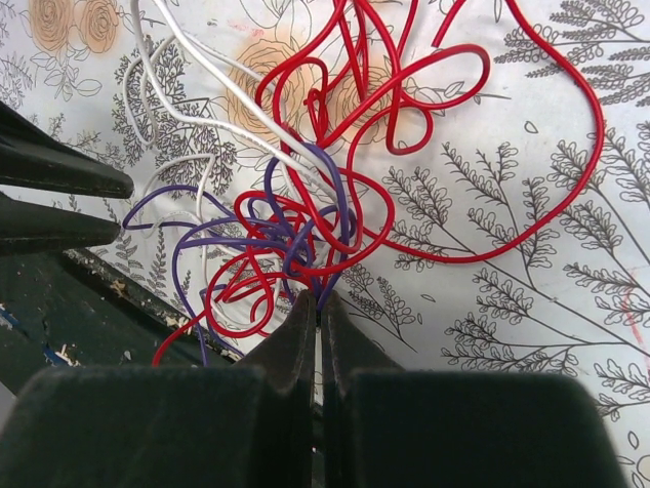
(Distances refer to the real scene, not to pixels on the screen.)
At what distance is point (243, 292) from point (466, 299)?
91 millimetres

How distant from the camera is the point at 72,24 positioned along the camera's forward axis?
202mm

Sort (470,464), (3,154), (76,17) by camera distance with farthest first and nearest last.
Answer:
(76,17) > (3,154) > (470,464)

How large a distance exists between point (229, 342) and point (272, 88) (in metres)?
0.111

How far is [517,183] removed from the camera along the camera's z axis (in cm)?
11.8

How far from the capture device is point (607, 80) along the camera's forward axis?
105 millimetres

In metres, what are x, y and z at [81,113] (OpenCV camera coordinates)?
(-0.127, -0.068, 0.209)

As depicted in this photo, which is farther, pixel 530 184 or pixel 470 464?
pixel 530 184

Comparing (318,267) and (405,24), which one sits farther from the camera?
(318,267)

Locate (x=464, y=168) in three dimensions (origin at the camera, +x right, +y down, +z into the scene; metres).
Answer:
(0.043, -0.023, 0.124)

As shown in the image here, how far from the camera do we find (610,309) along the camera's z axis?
111 mm

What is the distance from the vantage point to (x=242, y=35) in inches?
6.13

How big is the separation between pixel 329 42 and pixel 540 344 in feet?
0.394

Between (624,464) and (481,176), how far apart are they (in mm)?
93

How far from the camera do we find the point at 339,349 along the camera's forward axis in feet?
0.297

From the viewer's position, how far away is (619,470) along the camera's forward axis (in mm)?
30

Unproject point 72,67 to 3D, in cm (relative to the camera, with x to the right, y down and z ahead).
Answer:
(-13.1, -9.2, 20.7)

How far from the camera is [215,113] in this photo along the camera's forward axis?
16.7 cm

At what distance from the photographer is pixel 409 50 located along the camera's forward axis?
127mm

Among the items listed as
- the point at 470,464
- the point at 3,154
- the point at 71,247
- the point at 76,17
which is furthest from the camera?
the point at 76,17

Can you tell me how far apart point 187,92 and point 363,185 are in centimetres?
9.1

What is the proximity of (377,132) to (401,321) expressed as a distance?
6.5cm

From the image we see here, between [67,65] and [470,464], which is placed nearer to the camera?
[470,464]
